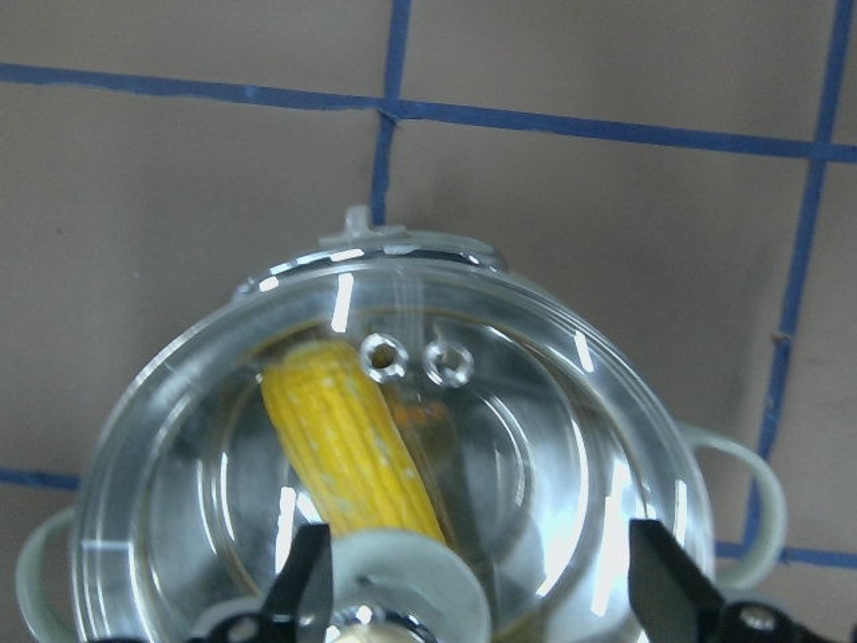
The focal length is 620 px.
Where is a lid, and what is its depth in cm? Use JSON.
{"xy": [540, 442], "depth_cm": 28.4}
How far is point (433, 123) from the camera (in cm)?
35.3
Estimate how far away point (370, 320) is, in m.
0.25
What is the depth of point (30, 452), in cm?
38.4
